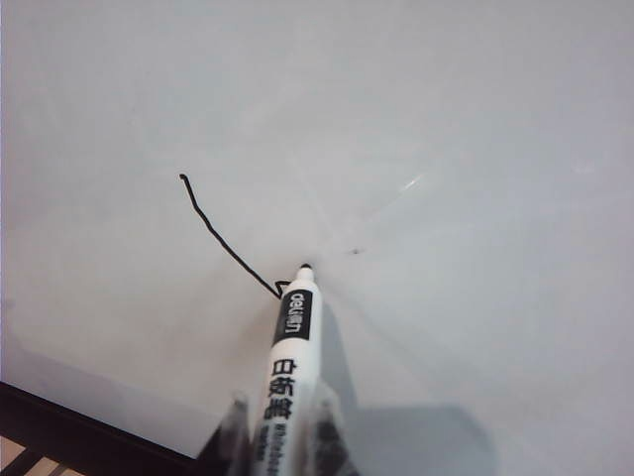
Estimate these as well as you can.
- the spot at (210, 48) z distance from camera: 0.158 m
- the pen seen at (287, 367) depth from viewpoint: 0.105 m
- the spot at (98, 381) z-depth: 0.318 m
- depth reading for the spot at (93, 173): 0.215 m
